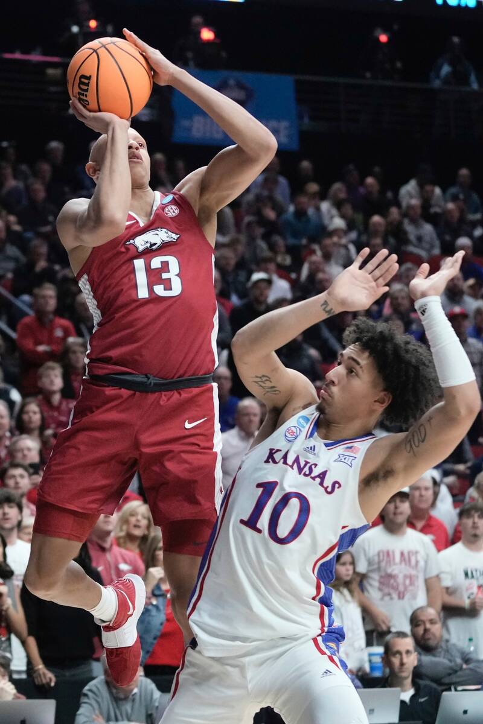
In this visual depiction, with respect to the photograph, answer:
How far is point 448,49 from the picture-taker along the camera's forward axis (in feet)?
61.6

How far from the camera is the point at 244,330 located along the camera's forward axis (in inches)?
163

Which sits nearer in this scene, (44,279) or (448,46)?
(44,279)

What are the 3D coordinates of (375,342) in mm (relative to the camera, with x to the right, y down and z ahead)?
(500, -71, 4047)

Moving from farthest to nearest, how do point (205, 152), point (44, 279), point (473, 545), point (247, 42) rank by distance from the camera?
point (247, 42) → point (205, 152) → point (44, 279) → point (473, 545)

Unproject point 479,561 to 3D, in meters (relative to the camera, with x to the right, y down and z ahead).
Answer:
(1.86, 1.57, 8.49)

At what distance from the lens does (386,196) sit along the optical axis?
16672 millimetres

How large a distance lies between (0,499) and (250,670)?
3732 mm

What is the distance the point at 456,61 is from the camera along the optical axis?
1847 centimetres

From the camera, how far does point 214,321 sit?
4.64 m

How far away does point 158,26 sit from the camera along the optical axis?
19.3m

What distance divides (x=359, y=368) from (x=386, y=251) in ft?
1.45

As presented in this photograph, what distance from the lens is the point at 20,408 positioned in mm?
9078

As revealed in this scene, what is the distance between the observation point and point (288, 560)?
3822 millimetres

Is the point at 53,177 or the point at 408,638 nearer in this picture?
the point at 408,638

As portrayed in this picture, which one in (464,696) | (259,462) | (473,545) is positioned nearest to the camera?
(259,462)

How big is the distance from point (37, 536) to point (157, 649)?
3.16 m

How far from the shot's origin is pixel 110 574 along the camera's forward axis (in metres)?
7.50

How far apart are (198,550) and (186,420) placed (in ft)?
1.78

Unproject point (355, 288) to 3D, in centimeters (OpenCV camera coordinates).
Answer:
(42, -27, 393)

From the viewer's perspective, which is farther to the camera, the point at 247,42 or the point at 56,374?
the point at 247,42

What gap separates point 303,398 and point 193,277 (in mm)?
717

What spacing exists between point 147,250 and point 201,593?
4.71 ft
